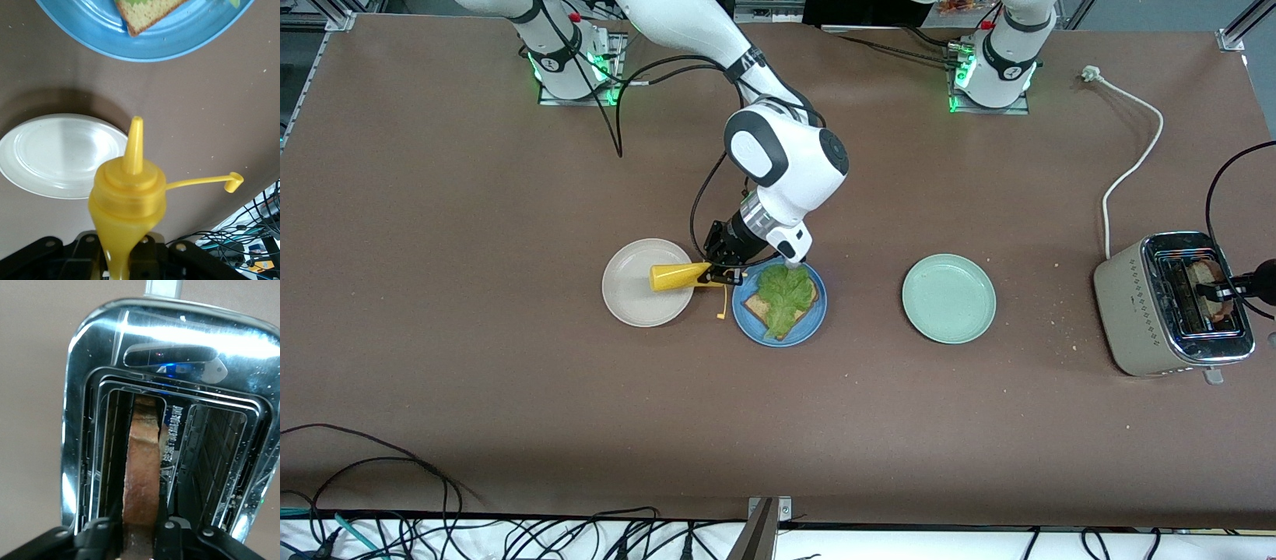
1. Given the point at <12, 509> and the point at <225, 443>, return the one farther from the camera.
The farther one is the point at <12, 509>.
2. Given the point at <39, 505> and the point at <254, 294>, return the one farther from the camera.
The farther one is the point at <39, 505>.
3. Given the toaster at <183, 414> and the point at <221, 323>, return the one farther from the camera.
The farther one is the toaster at <183, 414>.
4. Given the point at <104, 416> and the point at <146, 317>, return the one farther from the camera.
The farther one is the point at <104, 416>.
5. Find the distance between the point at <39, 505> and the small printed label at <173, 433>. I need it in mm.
It comes to 384mm.
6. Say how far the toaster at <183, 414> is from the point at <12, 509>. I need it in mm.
Straight line: 441mm.
